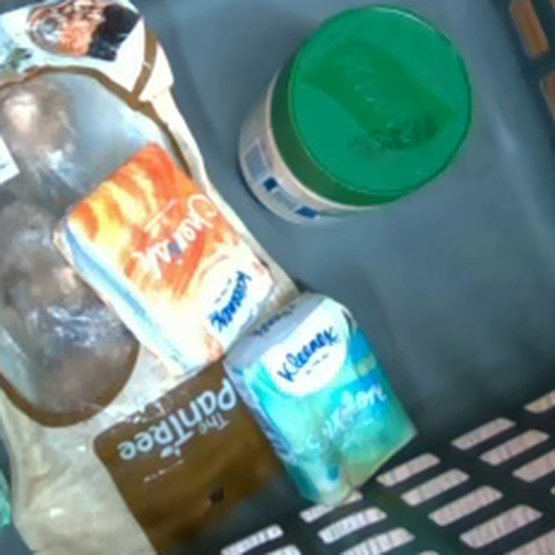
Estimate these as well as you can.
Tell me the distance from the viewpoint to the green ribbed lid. About 26.1 cm.
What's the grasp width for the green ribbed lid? About 6.6 cm.
